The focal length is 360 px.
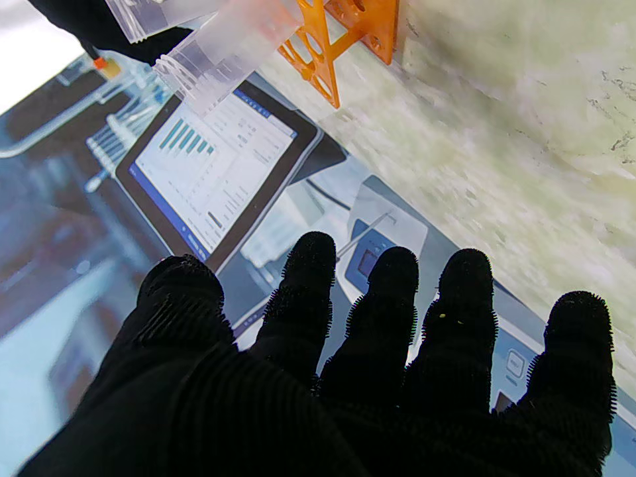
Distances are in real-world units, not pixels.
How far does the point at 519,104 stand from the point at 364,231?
1.530 feet

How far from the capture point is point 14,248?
2.660 ft

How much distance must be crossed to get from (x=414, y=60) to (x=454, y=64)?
0.04 m

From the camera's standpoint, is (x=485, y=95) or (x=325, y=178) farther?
(x=325, y=178)

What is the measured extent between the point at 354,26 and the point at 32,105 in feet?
3.28

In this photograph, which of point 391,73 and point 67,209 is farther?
point 67,209

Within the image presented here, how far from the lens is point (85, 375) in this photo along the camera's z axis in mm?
681

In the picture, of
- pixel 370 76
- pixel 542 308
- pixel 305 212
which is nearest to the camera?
pixel 370 76

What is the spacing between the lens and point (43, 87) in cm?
92.8

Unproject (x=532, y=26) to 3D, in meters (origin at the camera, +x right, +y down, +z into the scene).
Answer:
(0.088, -0.087, 0.141)

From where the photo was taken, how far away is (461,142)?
0.25 meters

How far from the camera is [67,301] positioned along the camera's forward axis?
741 millimetres

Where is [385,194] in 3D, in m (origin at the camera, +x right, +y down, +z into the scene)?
(0.125, -0.082, 0.659)

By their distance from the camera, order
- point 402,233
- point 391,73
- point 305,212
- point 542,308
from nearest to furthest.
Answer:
point 391,73
point 542,308
point 402,233
point 305,212

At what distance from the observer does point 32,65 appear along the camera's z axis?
0.98 meters

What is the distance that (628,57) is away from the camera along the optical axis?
0.12m

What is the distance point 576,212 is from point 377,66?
0.17 metres

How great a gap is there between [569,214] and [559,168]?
3.8cm

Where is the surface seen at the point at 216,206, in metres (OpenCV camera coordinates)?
(-0.202, -0.065, 0.744)

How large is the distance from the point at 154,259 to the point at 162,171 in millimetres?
200

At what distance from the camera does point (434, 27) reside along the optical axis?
0.19 meters

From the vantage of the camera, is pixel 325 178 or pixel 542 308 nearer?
pixel 542 308

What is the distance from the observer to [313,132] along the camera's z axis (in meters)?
0.75
